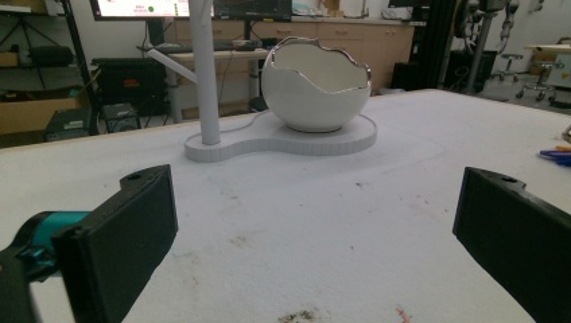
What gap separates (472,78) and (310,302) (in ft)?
13.274

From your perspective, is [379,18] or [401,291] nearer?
[401,291]

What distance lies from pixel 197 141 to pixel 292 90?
0.400ft

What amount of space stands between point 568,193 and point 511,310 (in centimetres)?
18.9

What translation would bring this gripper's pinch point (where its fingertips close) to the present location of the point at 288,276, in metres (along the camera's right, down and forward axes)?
(-0.008, 0.061, 0.061)

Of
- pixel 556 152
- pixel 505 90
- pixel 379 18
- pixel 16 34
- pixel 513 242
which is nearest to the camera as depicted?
pixel 513 242

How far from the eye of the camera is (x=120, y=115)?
1475 millimetres

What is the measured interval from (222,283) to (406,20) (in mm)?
3672

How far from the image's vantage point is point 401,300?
16.0cm

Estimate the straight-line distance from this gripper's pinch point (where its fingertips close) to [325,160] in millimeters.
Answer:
211

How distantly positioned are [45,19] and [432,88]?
2.893 metres

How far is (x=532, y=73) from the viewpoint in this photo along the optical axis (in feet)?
14.598

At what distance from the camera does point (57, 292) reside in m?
0.161

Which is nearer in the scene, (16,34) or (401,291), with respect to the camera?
(401,291)

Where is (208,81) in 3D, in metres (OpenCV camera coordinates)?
(-0.079, -0.082, 0.298)

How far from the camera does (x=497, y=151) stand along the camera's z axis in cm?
35.8

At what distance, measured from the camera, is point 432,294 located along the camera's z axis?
6.45 inches

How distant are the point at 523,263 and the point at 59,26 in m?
3.188

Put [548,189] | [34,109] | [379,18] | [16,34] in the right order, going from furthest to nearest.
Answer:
1. [379,18]
2. [16,34]
3. [34,109]
4. [548,189]

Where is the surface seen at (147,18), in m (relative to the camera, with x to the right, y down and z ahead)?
(-0.698, -0.725, 1.466)

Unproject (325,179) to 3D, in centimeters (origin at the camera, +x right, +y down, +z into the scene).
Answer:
(3.8, 1.7, 28.4)

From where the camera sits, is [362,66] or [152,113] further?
[152,113]

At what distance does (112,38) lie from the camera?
2.491 meters

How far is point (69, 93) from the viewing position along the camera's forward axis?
83.24 inches

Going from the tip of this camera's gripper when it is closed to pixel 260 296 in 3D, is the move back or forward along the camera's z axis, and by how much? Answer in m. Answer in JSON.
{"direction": "forward", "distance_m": 0.047}

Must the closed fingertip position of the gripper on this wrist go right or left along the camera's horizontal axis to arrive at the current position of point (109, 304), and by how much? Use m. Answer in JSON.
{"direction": "left", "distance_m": 0.044}

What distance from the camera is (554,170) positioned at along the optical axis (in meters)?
0.312
